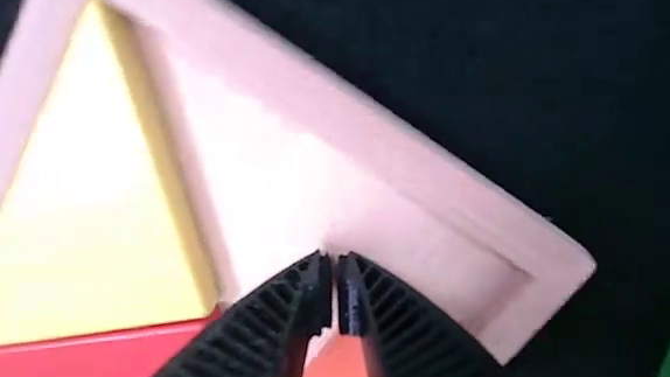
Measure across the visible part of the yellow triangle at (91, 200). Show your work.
Real size ≈ 6.8 cm
Endpoints: (69, 43), (110, 330)
Size in pixels = √((110 − 69)² + (330 − 43)²) = 290 px
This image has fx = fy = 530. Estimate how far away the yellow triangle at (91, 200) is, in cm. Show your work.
Distance from the camera = focal length × real size ÷ size in pixels = 530 × 6.8 ÷ 290 = 12.4 cm
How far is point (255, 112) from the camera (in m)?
0.118
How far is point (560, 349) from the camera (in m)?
0.132
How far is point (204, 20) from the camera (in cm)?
10.6
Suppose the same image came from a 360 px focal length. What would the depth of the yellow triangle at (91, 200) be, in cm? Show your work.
Distance from the camera = focal length × real size ÷ size in pixels = 360 × 6.8 ÷ 290 = 8.4 cm
